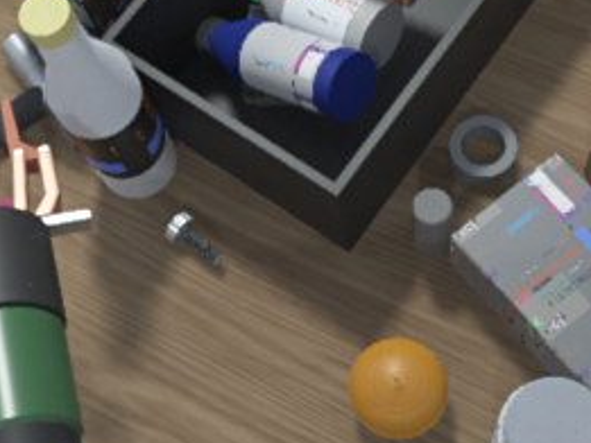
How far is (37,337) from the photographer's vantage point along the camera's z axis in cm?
57.6

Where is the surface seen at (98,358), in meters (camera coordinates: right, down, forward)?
(-0.143, 0.099, 0.822)

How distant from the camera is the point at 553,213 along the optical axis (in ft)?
2.480

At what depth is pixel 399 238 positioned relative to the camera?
0.826m

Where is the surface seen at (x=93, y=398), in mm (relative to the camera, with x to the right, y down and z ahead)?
(-144, 127, 812)

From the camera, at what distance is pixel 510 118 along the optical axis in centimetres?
84.8

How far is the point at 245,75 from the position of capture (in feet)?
2.653

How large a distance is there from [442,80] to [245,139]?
145mm

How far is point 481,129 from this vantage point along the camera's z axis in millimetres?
835

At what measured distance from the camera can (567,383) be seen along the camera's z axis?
0.671 meters

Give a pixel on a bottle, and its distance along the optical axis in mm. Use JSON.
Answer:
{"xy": [327, 7], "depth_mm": 794}

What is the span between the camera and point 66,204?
86.4 cm

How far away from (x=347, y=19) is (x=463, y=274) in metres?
0.197
